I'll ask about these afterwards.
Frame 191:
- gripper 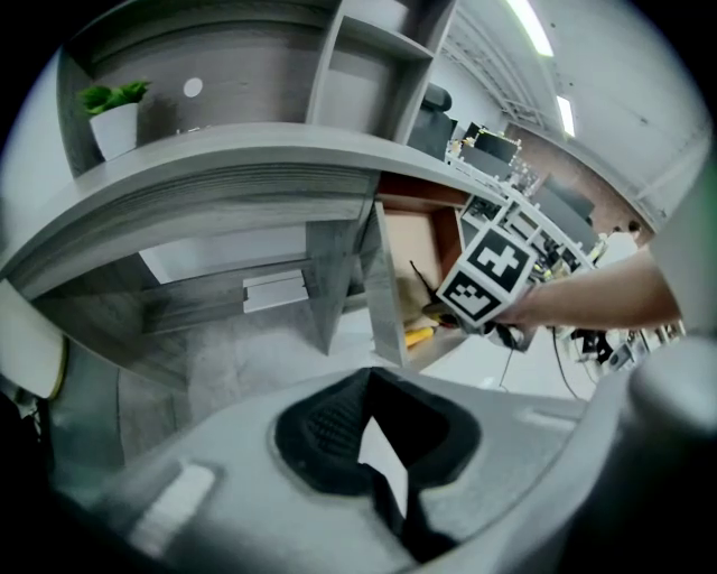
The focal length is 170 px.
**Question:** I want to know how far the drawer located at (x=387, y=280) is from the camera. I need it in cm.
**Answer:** 20.9cm

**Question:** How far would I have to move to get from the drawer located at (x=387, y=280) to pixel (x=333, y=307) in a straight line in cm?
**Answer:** 23.8cm

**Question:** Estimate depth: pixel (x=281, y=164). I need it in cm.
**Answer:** 11.5cm

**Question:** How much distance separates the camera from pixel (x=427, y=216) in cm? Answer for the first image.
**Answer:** 32.4cm

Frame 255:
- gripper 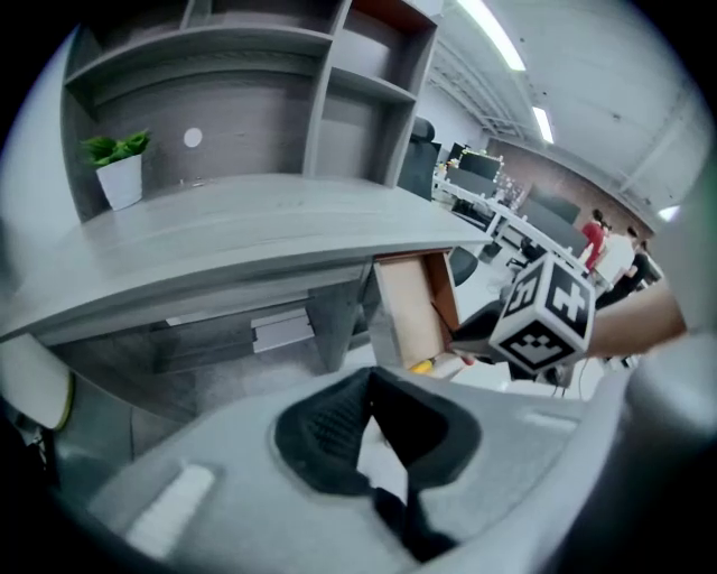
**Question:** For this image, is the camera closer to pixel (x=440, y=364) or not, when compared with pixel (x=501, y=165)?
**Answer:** yes

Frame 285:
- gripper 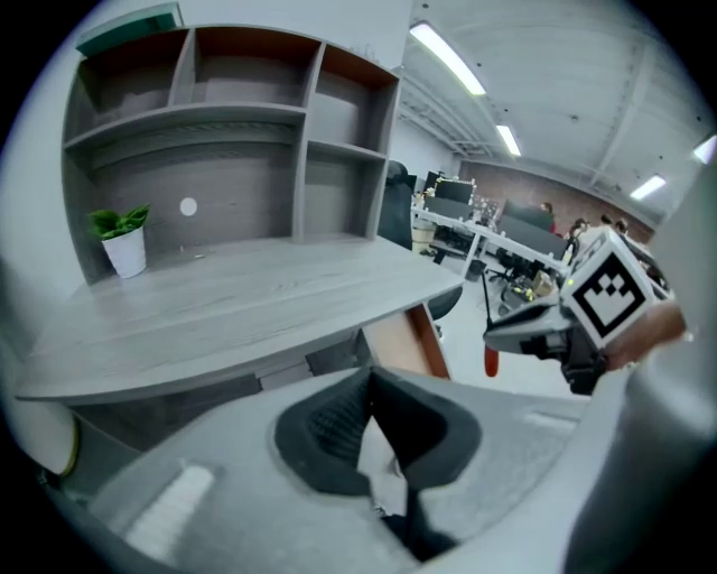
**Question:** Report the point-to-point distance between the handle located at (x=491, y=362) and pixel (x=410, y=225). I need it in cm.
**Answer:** 109.4cm

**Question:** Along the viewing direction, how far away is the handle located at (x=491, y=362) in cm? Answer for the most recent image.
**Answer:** 19.7cm

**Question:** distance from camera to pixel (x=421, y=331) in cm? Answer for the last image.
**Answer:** 42.1cm

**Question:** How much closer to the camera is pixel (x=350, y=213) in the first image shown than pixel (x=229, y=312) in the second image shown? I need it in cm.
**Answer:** 28.3cm

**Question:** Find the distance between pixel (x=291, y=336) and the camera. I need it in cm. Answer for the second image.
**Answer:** 51.2cm

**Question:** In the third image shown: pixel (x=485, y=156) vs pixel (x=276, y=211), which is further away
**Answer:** pixel (x=485, y=156)

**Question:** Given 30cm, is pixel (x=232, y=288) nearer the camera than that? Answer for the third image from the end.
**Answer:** no

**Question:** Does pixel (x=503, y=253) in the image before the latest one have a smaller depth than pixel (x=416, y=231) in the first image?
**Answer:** no

